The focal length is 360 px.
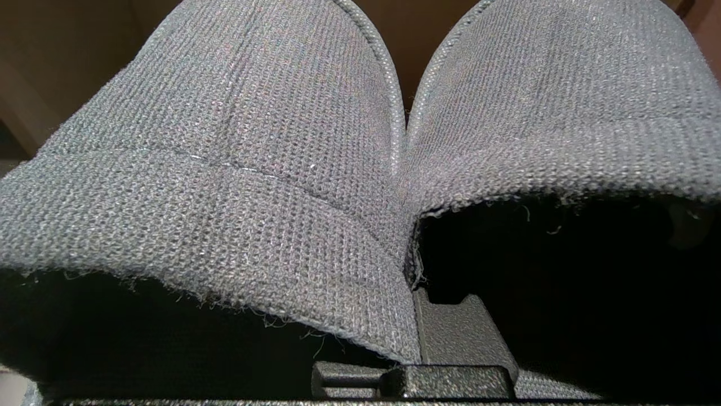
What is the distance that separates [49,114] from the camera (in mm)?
792

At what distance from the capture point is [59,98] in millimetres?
814
